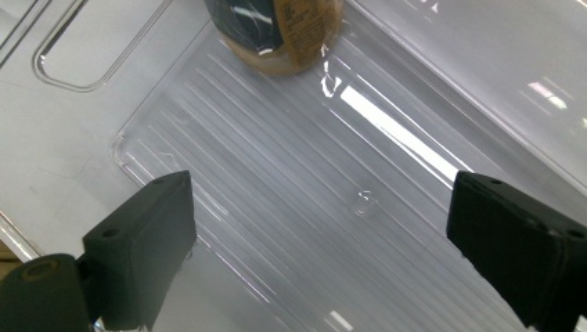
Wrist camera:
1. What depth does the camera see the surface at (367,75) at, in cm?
15.6cm
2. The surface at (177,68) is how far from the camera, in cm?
16.7cm
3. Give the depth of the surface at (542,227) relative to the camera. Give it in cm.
6.5cm
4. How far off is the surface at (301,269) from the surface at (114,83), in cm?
14.9cm
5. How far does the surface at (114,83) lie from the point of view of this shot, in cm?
17.2cm
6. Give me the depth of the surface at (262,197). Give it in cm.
16.4cm
